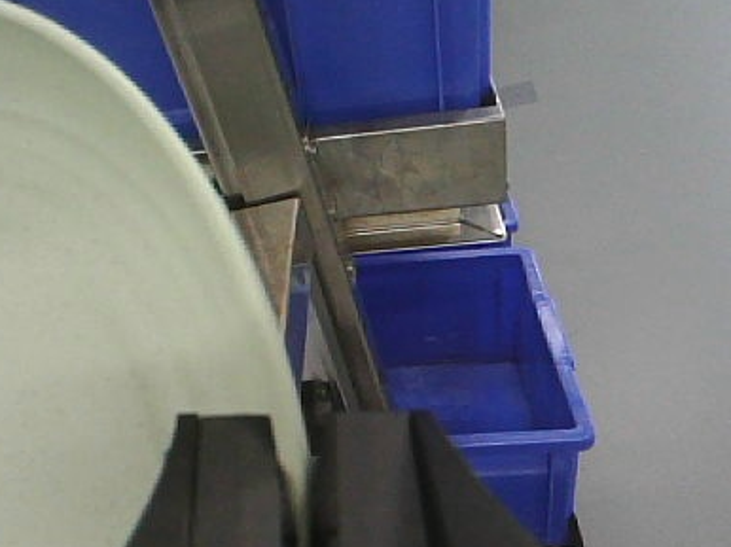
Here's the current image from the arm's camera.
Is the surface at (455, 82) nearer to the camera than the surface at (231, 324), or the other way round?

surface at (231, 324)

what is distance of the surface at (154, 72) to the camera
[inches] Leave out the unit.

25.3

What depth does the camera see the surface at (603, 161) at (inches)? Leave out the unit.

83.6

